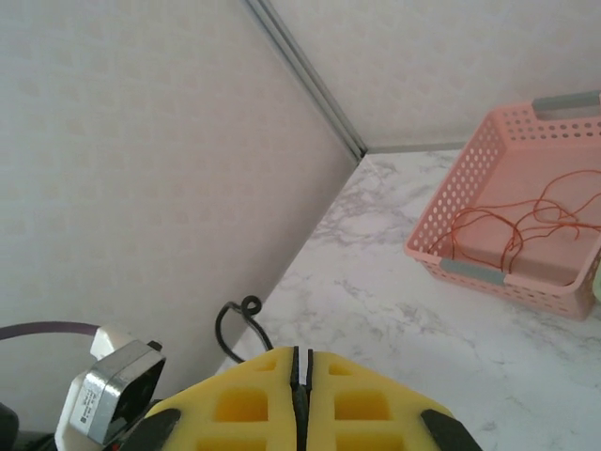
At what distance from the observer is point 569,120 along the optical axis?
513 mm

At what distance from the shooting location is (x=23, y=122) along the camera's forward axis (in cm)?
52.8

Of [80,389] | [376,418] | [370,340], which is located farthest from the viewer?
[370,340]

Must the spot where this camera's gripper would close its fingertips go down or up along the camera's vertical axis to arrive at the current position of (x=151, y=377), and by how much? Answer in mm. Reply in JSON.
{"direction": "down", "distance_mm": 52}

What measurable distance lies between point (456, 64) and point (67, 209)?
658mm

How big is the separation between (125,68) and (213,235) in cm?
32.8

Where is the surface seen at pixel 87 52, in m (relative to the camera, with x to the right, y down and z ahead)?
(-0.329, -0.272, 0.567)

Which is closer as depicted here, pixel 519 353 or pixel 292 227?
pixel 519 353

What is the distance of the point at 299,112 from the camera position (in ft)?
2.725

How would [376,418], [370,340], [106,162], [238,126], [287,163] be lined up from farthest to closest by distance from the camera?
[287,163] > [238,126] > [106,162] > [370,340] > [376,418]

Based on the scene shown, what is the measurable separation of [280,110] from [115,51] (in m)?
0.330

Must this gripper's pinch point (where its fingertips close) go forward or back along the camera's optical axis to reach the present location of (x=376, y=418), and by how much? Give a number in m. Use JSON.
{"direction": "back", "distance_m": 0.021}

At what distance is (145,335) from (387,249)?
0.465 meters

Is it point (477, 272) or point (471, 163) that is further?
point (471, 163)

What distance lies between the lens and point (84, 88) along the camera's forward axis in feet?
1.871

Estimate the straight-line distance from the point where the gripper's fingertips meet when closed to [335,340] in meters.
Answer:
0.516

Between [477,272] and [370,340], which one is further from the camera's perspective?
[370,340]

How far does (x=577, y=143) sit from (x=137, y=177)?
0.686 meters

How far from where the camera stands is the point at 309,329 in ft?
2.080

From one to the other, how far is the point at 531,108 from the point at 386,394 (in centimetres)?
60.5

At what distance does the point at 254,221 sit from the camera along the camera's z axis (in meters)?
0.792

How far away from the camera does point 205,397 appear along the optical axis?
0.222ft

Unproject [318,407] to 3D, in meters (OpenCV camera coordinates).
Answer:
(0.003, 0.031, 0.065)

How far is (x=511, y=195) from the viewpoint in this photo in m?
0.552

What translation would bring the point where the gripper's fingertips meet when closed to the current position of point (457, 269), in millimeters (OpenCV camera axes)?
(186, 13, 345)

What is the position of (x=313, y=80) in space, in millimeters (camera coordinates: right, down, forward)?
(28, -328, 818)

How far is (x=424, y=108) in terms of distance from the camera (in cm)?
70.9
